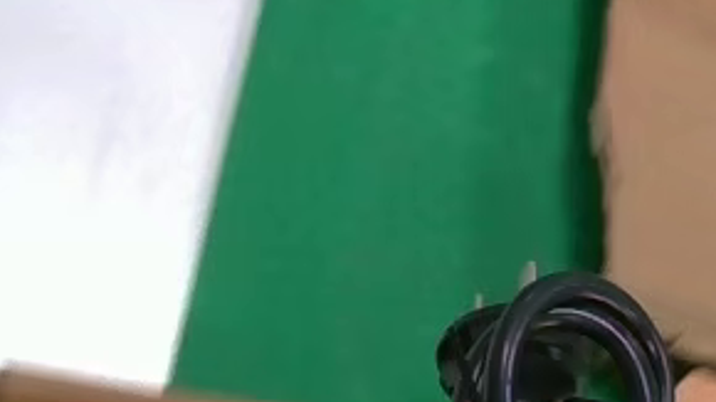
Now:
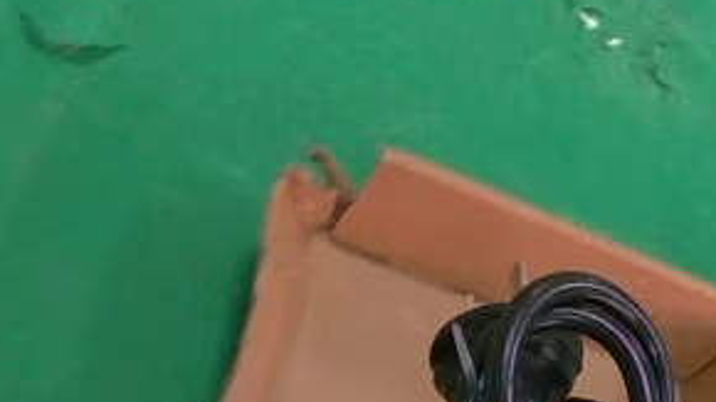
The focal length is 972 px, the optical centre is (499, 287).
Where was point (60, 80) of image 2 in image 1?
out of view
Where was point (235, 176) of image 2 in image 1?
out of view
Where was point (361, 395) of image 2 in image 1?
[675, 36]
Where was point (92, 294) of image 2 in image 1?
out of view
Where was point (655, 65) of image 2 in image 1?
out of view
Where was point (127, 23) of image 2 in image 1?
out of view
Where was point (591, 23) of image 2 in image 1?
out of view
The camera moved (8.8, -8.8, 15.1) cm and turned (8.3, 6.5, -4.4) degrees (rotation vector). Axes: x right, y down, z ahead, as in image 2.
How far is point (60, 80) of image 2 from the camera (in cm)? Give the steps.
In image 1: out of view, so can't triangulate
Depth ~ 34.4 cm
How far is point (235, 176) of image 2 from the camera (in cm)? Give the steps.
In image 1: out of view, so can't triangulate
Depth ~ 36.7 cm
